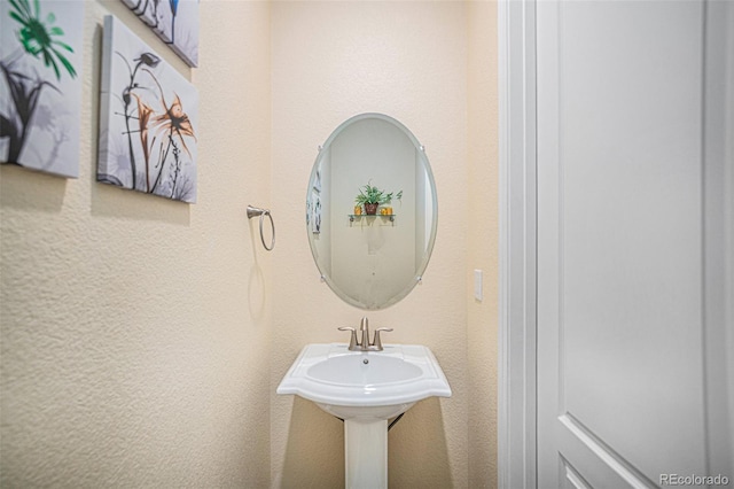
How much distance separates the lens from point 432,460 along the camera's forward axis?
1685mm

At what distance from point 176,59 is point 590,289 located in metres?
1.12

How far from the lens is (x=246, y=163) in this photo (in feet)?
4.57

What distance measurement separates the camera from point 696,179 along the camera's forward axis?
0.61 metres

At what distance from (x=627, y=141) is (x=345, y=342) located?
1.31 metres

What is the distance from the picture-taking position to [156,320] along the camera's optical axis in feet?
2.66

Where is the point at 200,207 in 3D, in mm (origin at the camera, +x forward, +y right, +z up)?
(1026, -450, 101)

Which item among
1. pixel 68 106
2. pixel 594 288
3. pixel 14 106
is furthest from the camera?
pixel 594 288

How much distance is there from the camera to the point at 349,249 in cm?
176

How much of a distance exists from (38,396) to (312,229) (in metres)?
1.27

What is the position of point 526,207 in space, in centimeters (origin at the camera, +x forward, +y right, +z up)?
(117, 49, 11)

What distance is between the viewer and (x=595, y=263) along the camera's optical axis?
2.90 ft

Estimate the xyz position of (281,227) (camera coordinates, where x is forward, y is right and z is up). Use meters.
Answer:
(1.75, -0.39, 0.08)

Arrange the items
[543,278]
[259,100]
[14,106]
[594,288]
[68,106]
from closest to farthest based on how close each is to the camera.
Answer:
[14,106], [68,106], [594,288], [543,278], [259,100]

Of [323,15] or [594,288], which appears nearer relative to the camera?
[594,288]

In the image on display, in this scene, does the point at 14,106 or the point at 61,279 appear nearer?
the point at 14,106

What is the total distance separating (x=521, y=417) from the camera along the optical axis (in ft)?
3.82

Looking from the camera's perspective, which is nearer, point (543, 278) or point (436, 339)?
point (543, 278)

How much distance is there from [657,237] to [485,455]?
3.52ft

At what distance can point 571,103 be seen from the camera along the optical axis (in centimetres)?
98

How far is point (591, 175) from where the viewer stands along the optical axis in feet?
2.96

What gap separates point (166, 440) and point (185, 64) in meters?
0.88

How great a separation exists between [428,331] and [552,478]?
0.73 m
